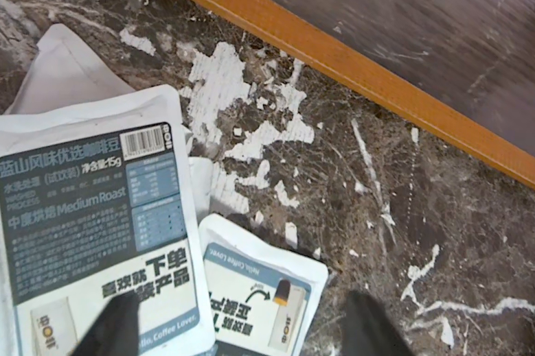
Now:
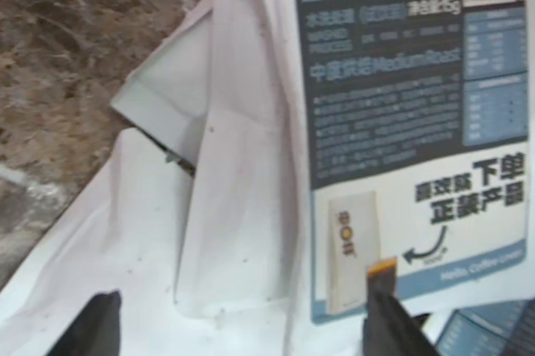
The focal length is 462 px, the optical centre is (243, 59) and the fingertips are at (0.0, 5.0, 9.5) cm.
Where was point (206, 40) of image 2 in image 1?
out of view
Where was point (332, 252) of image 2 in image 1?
[36, 348]
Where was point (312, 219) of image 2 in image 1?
[17, 326]
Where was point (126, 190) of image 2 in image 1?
out of view
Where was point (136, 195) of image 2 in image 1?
out of view
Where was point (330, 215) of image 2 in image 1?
[32, 321]
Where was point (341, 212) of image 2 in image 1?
[41, 317]
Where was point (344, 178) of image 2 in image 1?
[41, 292]
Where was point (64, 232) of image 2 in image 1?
out of view
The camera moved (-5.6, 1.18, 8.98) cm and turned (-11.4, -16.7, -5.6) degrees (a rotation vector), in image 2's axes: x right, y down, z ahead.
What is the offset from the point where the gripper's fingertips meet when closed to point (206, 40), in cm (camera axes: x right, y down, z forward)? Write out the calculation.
In image 1: out of view, so can't triangulate
Depth ≈ 14.1 cm
Right of the camera = (x - centre x) × depth / focal length = (206 - 243) × 14.1 / 462 = -1.1 cm
Down from the camera = (y - centre y) × depth / focal length = (40 - 59) × 14.1 / 462 = -0.6 cm
Offset = (right, down, depth) - fingertips = (-1.1, -0.6, 14.1) - (0.0, 5.0, 9.5) = (-1.1, -5.6, 4.6) cm
Would the fingertips close on that exact spot? no
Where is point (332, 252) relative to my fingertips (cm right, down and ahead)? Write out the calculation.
In image 1: (36, 348)
Lens distortion: small
Corrected for the turn = (36, 348) rotated by (11.4, 16.7, 5.6) degrees = (175, 204)
Disparity in x = 175 - 332 = -157 px
Pixels from centre = 175 - 243 = -68 px
Depth = (focal length × move right - pixels from centre × move ahead) / disparity = (462 × (-5.6) - (-68) × 8.98) / (-157) = (-2587.2 - (-610.64)) / (-157) = -1976.56 / (-157) = 12.6 cm
Right of the camera ≈ 2.4 cm
Down from the camera ≈ 4.9 cm
Offset = (right, down, depth) - fingertips = (2.4, 4.9, 12.6) - (0.0, 5.0, 9.5) = (2.4, -0.1, 3.1) cm
Would the fingertips close on that exact spot? no
